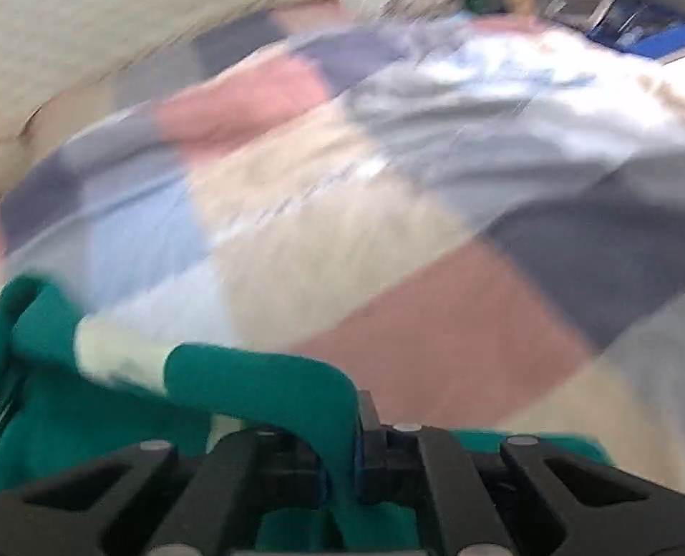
Prompt: When you look at this photo, can you tell me which of the two, the spot at <345, 36> or the patchwork quilt seen at <467, 237>, is positioned farther away from the camera that took it?
Response: the spot at <345, 36>

Prompt: When you look at this photo, can you tell me which of the two, the spot at <537, 276> or the spot at <242, 188>, is positioned farther away from the camera that took it?
Response: the spot at <242, 188>

Prompt: When you look at this photo, can you tell me which of the two, the spot at <522, 49> or the spot at <114, 43>, is positioned farther away from the camera that took it?
Response: the spot at <114, 43>

Prompt: Could you tell me how far apart the spot at <537, 276> and the spot at <278, 290> really are?
Response: 246 millimeters

Prompt: I'd like to know the distance between the spot at <326, 330> and the patchwork quilt seen at <467, 237>.
Response: 155 millimeters

Prompt: how far away is the spot at <326, 330> from the camera in this shot
Response: 457 millimeters

